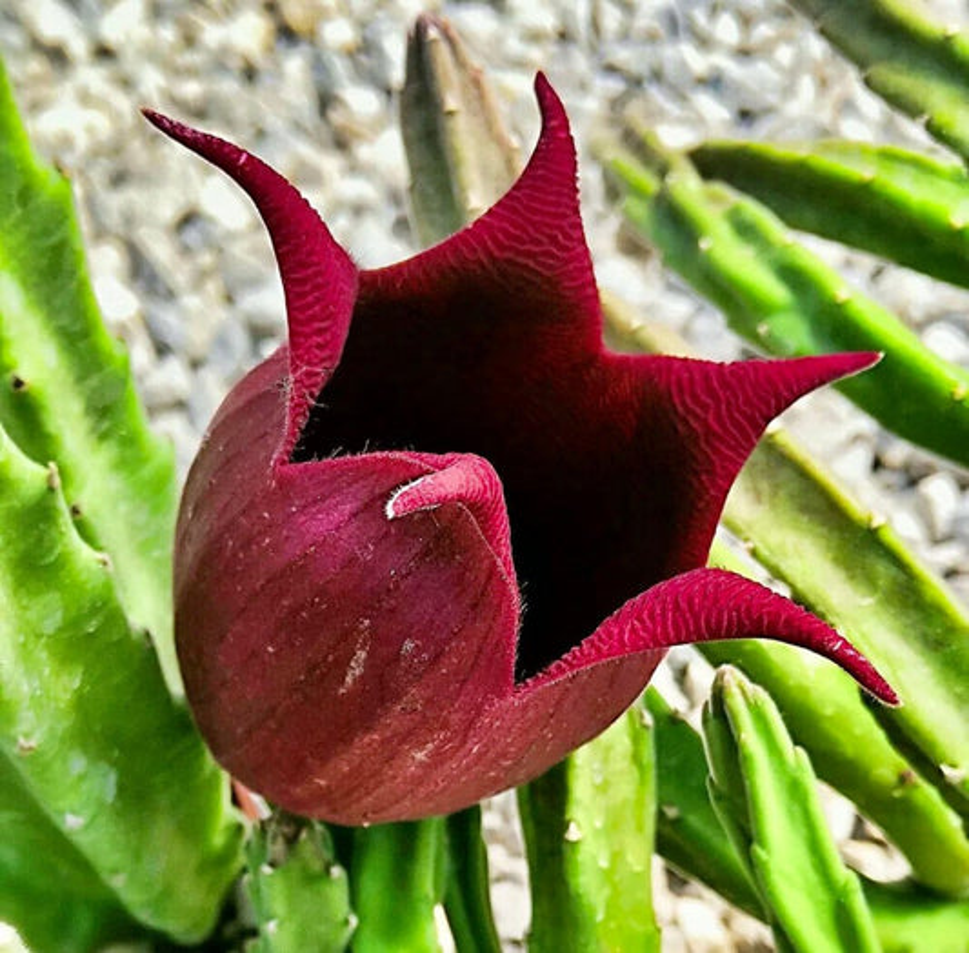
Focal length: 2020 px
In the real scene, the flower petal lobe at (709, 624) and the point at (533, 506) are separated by 0.059 m, point to point.
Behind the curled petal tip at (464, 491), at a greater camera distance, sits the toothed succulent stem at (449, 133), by 0.146 m.
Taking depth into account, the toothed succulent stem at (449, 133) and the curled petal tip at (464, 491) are 0.157 m apart.
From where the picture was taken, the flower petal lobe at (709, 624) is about 0.192 m away.
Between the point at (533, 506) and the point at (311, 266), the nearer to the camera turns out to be the point at (311, 266).
